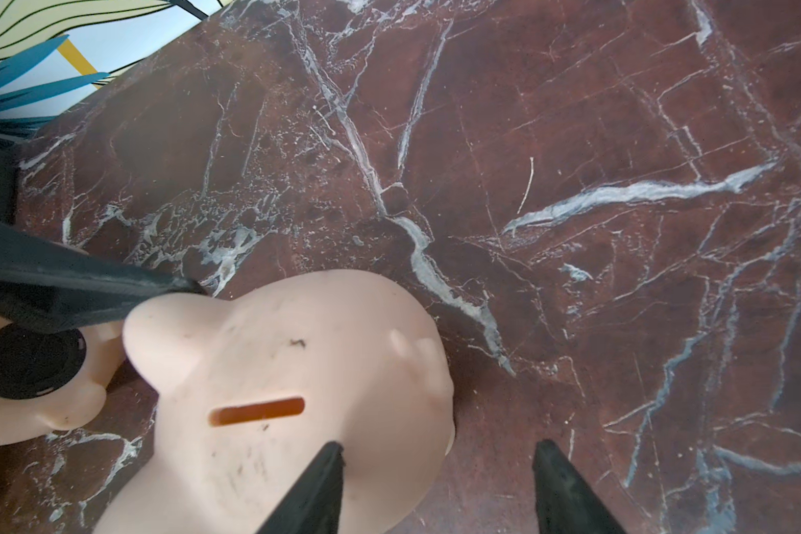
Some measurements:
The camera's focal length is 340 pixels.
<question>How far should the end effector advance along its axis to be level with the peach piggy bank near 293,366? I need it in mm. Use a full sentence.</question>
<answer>Looking down the gripper's axis, the fingertips are behind the peach piggy bank near 293,366 by 17 millimeters.</answer>
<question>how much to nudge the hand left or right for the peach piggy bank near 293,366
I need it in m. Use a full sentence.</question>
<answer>The sideways correction needed to align the end effector with the peach piggy bank near 293,366 is 0.044 meters to the left.</answer>
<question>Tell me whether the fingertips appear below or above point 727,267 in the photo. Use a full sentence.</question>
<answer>The fingertips appear below point 727,267 in the photo.</answer>
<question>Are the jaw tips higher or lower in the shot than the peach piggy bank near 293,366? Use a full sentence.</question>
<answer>The jaw tips are lower in the shot.</answer>
